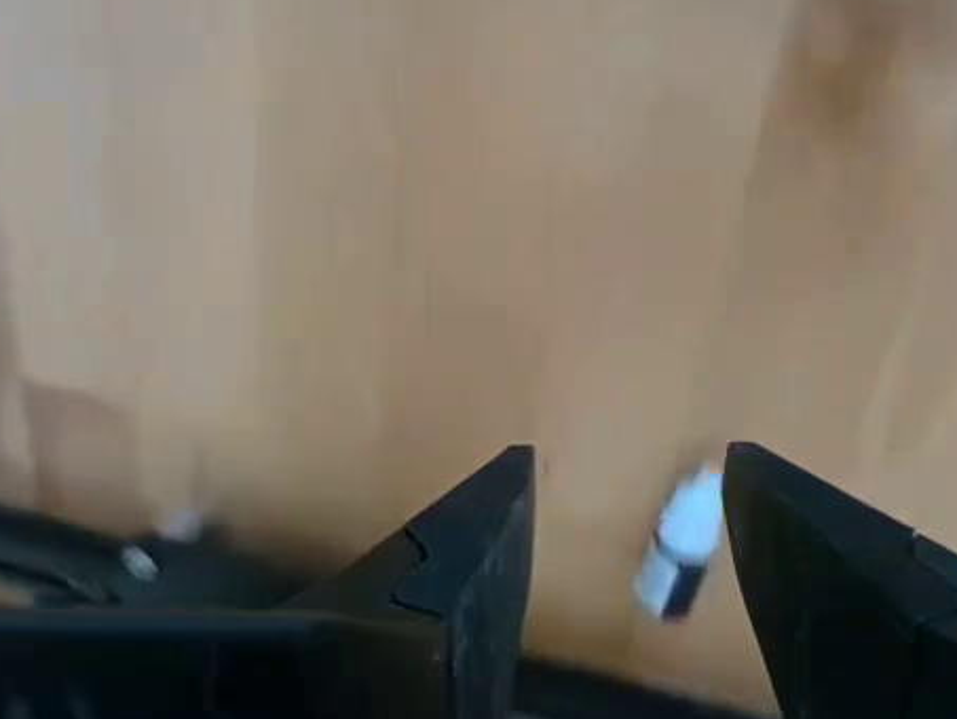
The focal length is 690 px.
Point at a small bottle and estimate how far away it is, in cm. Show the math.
Location: (683, 546)
Edges: (657, 530), (712, 551)
Span in pixels = √((712 − 657)² + (551 − 530)²) = 59 px
True span ≈ 1.9 cm
Depth = focal length × true span / span in pixels = 690 × 1.9 / 59 = 22.2 cm
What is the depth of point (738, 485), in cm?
9.4
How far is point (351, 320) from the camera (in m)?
0.215
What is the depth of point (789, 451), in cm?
20.3
